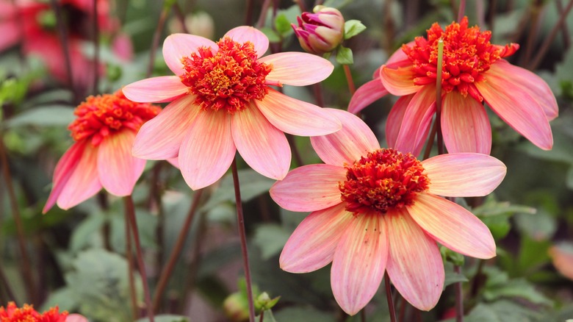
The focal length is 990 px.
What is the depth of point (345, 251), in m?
0.356
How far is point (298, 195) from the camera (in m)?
0.369
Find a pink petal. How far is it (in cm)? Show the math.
Pixel: (359, 262)
Opposite edges: (347, 312), (372, 213)
Apparent size = sqrt((372 - 347)^2 + (312 - 213)^2) = 102 px
Real size ≈ 3.7 cm
Depth = focal length * real size / apparent size = 990 * 3.7 / 102 = 35.9 cm
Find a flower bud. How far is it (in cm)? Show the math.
Pixel: (320, 30)
Opposite edges: (299, 41), (343, 17)
Apparent size = sqrt((343 - 299)^2 + (41 - 17)^2) = 50 px
Real size ≈ 2.0 cm
Depth = focal length * real size / apparent size = 990 * 2.0 / 50 = 39.6 cm
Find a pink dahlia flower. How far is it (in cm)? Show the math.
Pixel: (383, 216)
Opposite edges: (277, 203), (480, 220)
Apparent size = sqrt((480 - 277)^2 + (220 - 203)^2) = 204 px
Real size ≈ 7.5 cm
Depth = focal length * real size / apparent size = 990 * 7.5 / 204 = 36.4 cm
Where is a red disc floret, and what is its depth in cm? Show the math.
Pixel: (455, 56)
Opposite edges: (409, 58), (516, 49)
Apparent size = sqrt((516 - 409)^2 + (58 - 49)^2) = 107 px
Real size ≈ 4.3 cm
Depth = focal length * real size / apparent size = 990 * 4.3 / 107 = 39.8 cm
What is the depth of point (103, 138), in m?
0.421
